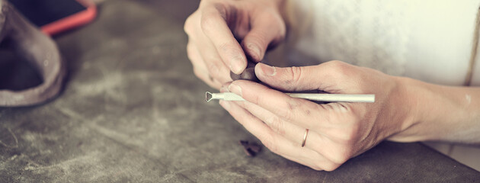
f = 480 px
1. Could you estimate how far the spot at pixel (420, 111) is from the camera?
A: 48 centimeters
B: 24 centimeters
A
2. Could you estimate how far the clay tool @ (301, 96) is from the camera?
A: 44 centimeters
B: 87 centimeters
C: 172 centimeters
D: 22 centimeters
A
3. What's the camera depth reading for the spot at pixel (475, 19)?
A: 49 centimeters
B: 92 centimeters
A
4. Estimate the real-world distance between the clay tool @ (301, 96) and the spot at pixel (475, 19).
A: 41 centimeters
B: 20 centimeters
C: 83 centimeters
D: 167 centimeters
B
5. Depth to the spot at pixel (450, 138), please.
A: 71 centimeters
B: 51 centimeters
B
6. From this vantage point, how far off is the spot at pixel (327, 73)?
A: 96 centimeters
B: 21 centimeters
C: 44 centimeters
C
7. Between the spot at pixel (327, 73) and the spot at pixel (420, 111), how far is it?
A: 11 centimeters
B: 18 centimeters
A
